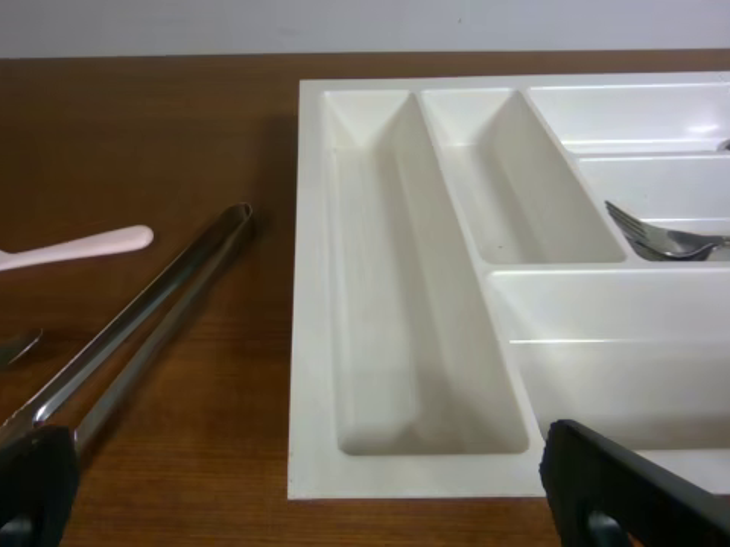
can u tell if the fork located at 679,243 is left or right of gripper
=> Right
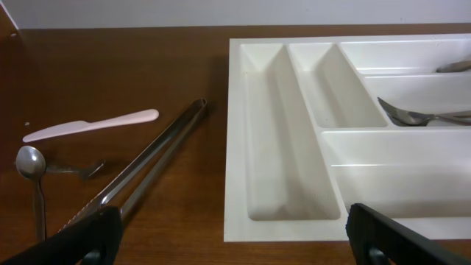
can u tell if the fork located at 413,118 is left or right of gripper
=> Right
